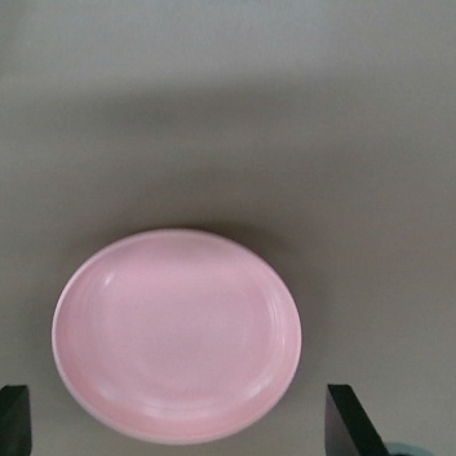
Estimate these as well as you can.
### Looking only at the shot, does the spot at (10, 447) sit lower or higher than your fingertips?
lower

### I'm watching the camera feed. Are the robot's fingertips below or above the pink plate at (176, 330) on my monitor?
below

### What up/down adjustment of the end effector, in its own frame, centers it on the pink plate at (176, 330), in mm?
down by 62

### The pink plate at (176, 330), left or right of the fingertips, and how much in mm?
left by 19

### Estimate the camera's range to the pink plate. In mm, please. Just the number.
418

